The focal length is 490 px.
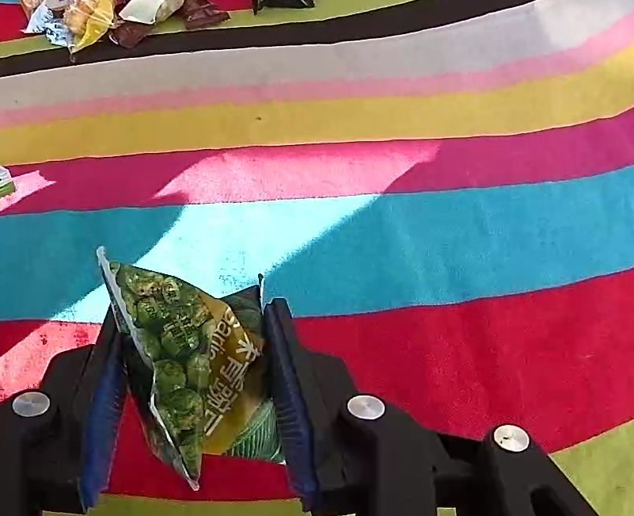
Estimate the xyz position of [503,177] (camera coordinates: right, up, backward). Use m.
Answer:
(0.099, 0.038, -0.240)

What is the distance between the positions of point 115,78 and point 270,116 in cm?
12.2

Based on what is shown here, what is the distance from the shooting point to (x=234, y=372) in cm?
10.4

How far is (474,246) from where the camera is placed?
0.207 m

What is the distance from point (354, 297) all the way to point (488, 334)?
0.055m

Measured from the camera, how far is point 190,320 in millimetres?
100

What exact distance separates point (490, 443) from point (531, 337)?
11.1 cm

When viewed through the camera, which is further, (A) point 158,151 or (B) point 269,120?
(B) point 269,120

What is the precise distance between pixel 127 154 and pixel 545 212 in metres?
0.218

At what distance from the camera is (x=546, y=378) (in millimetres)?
166

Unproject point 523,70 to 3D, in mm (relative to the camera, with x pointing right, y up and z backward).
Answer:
(152, 122, -305)

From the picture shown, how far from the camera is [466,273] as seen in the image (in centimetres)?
19.8

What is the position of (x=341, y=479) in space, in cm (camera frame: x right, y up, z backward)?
(0.6, -3.6, -7.5)

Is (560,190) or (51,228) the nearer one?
(51,228)

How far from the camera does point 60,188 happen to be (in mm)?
219

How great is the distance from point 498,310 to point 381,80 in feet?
0.592

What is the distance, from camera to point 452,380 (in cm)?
16.5

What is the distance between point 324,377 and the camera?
0.316ft

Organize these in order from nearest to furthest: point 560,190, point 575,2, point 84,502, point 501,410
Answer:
1. point 84,502
2. point 501,410
3. point 560,190
4. point 575,2

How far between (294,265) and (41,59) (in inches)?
11.65

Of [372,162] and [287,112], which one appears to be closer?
[372,162]

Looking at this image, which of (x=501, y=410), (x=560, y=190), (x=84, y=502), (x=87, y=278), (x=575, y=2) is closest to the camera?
(x=84, y=502)

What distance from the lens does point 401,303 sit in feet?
0.611
